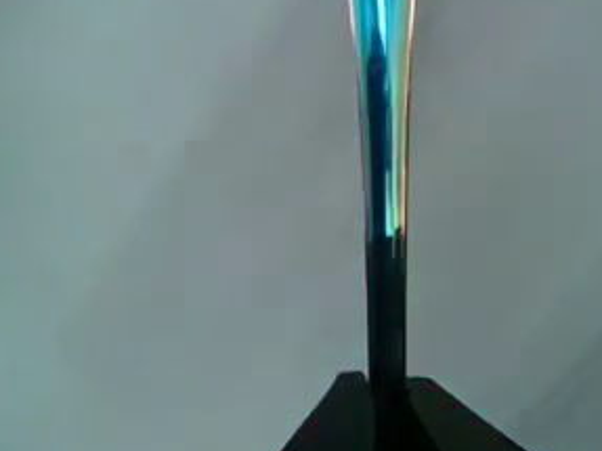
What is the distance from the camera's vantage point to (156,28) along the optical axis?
15.8 cm

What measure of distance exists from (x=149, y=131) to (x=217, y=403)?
0.067 meters

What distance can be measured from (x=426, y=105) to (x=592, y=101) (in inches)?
1.39

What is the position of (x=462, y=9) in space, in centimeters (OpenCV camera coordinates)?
(3.5, -4.6, 14.8)

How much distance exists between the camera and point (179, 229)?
0.162 meters

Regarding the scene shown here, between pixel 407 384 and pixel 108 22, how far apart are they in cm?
10.9

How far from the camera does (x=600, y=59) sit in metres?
0.145

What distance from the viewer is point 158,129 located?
0.525ft

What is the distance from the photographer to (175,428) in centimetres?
16.7

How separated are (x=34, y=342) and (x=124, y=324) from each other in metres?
0.024

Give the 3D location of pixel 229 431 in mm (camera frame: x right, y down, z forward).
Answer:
(-18, 51, 165)

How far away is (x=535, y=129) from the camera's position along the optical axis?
0.148 meters

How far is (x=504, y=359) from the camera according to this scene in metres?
0.154

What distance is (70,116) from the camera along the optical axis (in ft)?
0.533

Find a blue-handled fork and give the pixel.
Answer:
[380,95]
